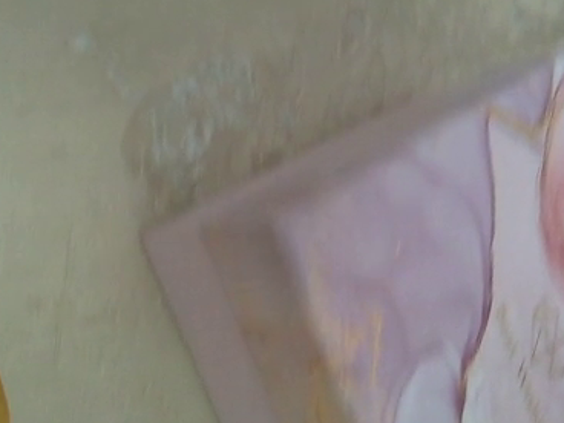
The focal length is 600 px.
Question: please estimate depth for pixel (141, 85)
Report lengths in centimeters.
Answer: 17.9 cm

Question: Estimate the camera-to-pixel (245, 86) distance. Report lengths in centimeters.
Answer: 20.3 cm

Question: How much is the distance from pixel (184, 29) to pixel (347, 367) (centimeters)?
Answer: 11.8 cm

